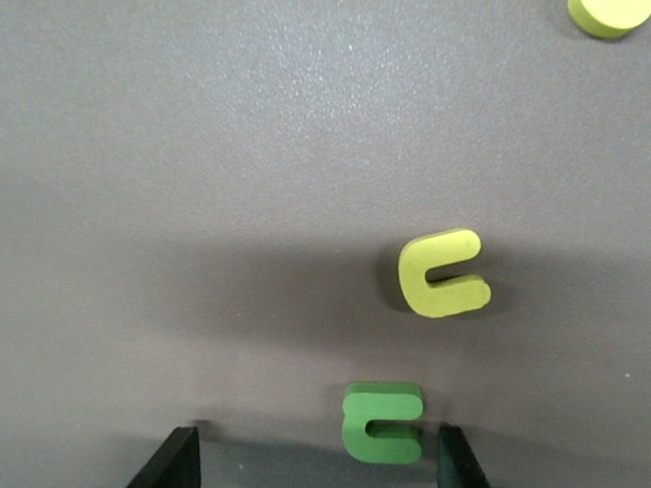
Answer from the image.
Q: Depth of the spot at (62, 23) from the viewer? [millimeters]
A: Maybe 140 millimetres.
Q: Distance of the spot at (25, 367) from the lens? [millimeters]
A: It's roughly 157 millimetres from the lens.
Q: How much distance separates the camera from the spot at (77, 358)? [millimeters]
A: Estimated at 154 millimetres.
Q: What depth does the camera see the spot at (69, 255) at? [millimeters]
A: Roughly 150 millimetres from the viewpoint.
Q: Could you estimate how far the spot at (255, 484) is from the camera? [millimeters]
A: The camera is 154 millimetres from the spot at (255, 484).
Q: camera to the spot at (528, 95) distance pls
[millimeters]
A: The spot at (528, 95) sits about 129 millimetres away.
